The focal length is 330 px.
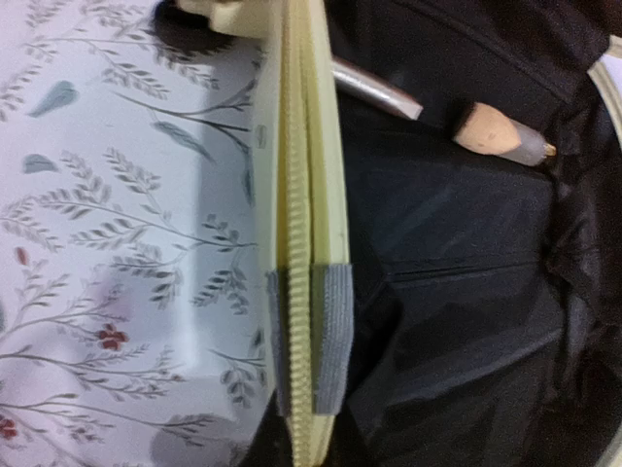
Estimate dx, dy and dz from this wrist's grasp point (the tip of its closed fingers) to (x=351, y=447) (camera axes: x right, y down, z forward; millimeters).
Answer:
(9, -5, -34)

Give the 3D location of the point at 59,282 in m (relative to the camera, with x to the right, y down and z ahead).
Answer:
(-0.123, 0.026, 0.131)

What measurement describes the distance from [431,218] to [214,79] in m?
0.162

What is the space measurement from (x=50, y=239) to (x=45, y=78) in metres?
0.095

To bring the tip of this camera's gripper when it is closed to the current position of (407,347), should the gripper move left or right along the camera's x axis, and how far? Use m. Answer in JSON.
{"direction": "right", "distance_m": 0.060}

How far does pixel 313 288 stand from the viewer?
0.235 feet

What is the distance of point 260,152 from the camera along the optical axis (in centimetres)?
18.4

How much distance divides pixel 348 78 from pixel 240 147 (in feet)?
0.264

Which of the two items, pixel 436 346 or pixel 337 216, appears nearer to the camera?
pixel 337 216

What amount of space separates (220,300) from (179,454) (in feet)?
0.298

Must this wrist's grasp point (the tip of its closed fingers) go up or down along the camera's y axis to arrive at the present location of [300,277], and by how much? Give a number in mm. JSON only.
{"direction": "up", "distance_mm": 41}

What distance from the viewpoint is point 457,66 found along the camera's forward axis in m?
0.213

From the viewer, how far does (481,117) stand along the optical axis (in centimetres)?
21.4

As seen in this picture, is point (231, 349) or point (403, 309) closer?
point (231, 349)

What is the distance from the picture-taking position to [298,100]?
0.074 m

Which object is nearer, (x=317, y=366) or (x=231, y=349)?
(x=317, y=366)

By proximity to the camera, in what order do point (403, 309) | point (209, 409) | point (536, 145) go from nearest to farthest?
1. point (209, 409)
2. point (403, 309)
3. point (536, 145)

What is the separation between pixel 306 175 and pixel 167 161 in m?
0.118

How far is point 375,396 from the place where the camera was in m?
0.164

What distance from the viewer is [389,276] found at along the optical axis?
190 millimetres

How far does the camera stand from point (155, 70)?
0.164m

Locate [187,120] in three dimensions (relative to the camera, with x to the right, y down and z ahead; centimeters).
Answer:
(-6.7, -6.0, 16.9)

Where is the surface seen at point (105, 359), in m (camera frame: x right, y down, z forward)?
(-0.101, 0.065, 0.135)

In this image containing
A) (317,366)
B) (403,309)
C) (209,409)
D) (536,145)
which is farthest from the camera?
(536,145)

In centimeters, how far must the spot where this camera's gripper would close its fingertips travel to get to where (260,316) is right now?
8.2

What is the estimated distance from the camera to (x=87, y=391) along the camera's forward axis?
0.128 m

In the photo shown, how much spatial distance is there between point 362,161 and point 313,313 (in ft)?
0.441
